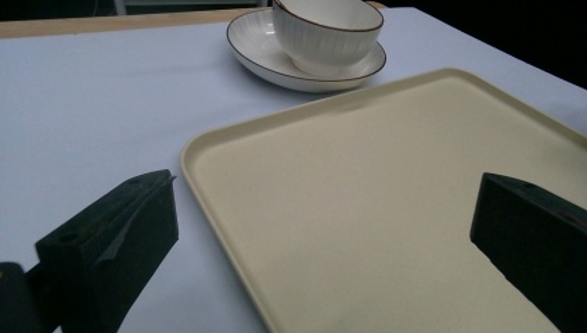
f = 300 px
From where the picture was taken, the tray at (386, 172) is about 25.3 cm away.
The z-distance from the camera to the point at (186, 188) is 21.2 cm.
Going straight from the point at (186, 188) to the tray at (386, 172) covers 16.0 cm.
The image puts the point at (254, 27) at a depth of 37.6 cm.
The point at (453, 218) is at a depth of 23.0 cm.
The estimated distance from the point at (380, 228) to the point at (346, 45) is 17.3 cm.
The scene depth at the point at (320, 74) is 32.0 cm.
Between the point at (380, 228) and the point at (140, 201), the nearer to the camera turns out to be the point at (140, 201).
